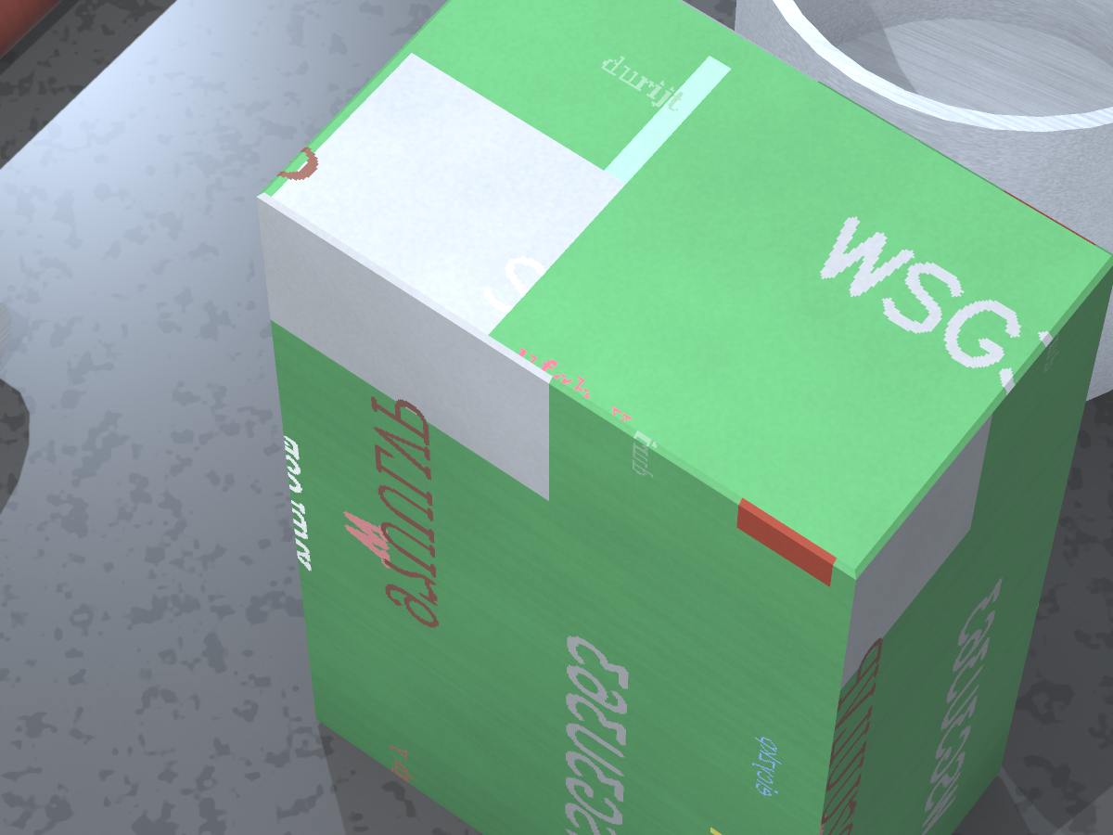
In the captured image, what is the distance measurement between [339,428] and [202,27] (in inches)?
7.64

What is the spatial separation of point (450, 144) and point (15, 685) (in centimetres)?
17.6

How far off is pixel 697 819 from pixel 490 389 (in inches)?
3.70

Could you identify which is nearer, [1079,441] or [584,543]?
[584,543]

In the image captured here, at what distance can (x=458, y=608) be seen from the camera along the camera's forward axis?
0.56 metres

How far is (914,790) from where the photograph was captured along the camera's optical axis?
1.910 feet

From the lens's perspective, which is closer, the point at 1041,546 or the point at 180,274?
the point at 1041,546

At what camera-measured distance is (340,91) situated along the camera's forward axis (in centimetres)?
71.2

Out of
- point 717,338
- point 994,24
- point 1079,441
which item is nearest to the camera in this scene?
point 717,338

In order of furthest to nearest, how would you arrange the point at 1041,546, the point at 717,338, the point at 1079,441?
the point at 1079,441 → the point at 1041,546 → the point at 717,338

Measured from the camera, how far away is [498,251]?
50.2 cm

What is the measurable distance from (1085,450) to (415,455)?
0.18 m

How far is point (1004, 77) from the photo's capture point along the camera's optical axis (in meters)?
0.71

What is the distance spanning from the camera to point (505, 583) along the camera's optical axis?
1.796 ft

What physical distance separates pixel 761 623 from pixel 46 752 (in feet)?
0.59

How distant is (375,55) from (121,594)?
12.6cm

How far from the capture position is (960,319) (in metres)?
0.50

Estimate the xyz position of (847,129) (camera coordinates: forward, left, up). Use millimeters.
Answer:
(513, -40, 40)

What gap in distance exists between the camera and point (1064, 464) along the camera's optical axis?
0.55 m

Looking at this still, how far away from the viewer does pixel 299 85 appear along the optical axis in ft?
2.34

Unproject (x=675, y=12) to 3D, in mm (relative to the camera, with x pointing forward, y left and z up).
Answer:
(524, -17, 57)

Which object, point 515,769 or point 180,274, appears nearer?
point 515,769

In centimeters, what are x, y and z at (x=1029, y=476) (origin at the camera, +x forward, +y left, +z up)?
(53.0, -6.7, -0.8)
